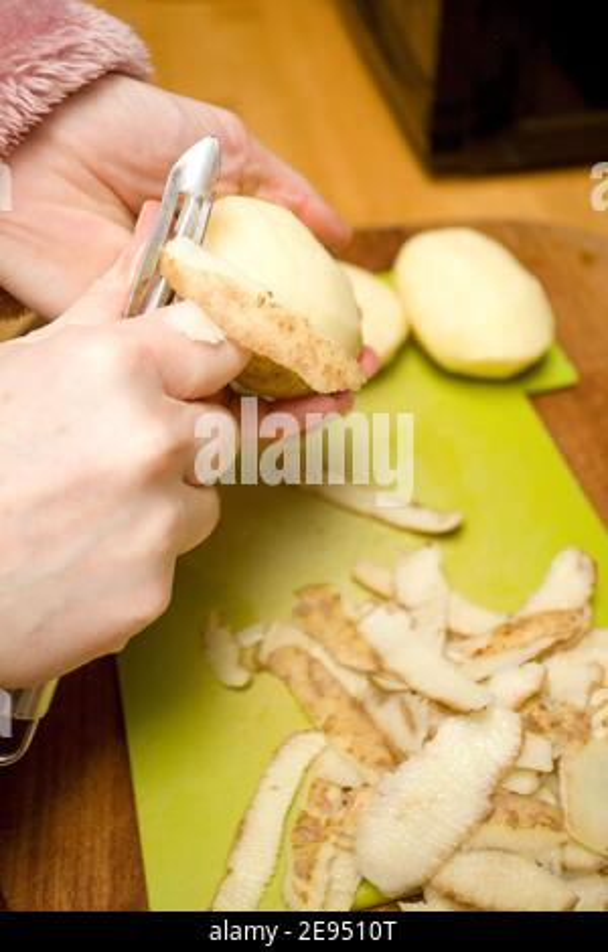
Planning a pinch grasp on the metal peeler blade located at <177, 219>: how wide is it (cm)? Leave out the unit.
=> 1.5
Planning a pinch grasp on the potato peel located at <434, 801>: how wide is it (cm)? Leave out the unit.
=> 3.2
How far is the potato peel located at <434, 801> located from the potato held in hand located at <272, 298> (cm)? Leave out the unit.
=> 17.5
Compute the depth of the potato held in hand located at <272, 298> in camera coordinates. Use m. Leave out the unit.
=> 0.489
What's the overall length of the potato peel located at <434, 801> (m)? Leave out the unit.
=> 0.073
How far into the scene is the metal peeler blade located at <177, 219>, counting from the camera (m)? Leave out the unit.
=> 0.500
